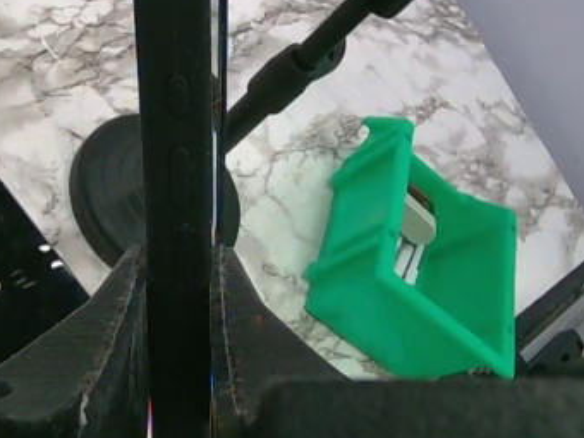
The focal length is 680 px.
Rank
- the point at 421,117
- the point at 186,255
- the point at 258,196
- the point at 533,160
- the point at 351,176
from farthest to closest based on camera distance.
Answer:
the point at 533,160
the point at 421,117
the point at 351,176
the point at 258,196
the point at 186,255

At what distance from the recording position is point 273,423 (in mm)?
34

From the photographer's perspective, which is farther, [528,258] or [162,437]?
[528,258]

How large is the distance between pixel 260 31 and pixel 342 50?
26.5cm

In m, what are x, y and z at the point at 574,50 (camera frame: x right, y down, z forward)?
(0.319, -0.192, 0.790)

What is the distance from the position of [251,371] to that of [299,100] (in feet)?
1.568

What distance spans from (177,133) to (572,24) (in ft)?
2.574

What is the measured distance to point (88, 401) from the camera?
68 millimetres

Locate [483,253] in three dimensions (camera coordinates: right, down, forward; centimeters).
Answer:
(14.0, 2.5, 51.7)

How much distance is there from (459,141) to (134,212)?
1.317 ft

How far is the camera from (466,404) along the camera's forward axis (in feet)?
0.114

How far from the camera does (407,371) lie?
47.6 centimetres

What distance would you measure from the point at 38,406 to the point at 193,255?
0.052 metres

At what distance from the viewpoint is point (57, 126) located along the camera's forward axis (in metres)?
0.386

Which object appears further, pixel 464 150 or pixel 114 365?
pixel 464 150

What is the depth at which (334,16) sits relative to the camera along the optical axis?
28.2 centimetres

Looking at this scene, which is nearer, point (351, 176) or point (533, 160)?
point (351, 176)

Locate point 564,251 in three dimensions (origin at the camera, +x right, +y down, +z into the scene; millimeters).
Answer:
(279, 32, 731)

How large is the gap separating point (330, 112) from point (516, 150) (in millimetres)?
283

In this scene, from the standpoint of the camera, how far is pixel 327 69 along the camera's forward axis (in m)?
0.311

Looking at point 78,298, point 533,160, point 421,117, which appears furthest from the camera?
point 533,160

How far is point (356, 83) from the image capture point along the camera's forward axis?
60.9cm

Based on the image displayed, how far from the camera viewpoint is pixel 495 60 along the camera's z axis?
84.8cm
